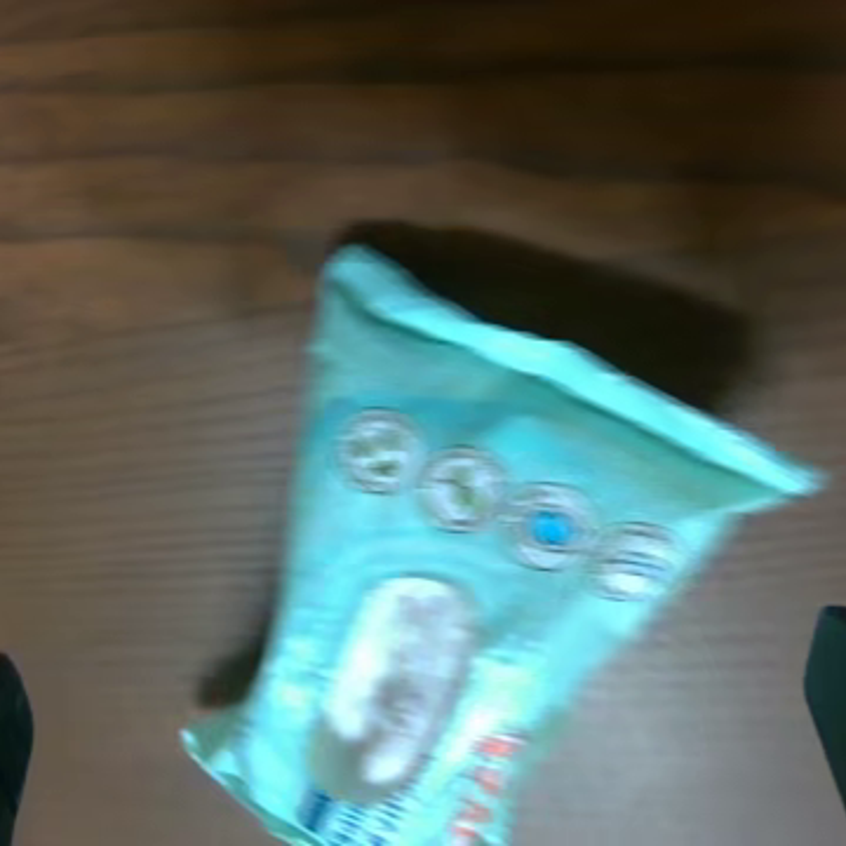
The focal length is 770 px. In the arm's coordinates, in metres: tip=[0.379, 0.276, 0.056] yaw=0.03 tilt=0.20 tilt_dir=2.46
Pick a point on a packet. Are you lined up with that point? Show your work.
Packet: at (522, 497)
Spot straight below the gripper: (423, 577)
Gap right in the picture: about 0.015 m
Gap up in the picture: about 0.014 m
Picture right, in the arm's axes = (cos(yaw), sin(yaw)) = (cos(0.03), sin(0.03)) = (1.000, 0.030)
Picture up, in the arm's axes = (-sin(yaw), cos(yaw)) = (-0.030, 1.000)
Move = gap right * picture right + gap up * picture up = 0.015 * (1.000, 0.030) + 0.014 * (-0.030, 1.000) = (0.015, 0.014) m
Goal = tip + move = (0.379, 0.276) + (0.015, 0.014) = (0.394, 0.290) m
Length of the move = sqrt(0.015^2 + 0.014^2) = 0.021 m
Lined up (within 0.02 m)? 0.021 >= 0.02, so no
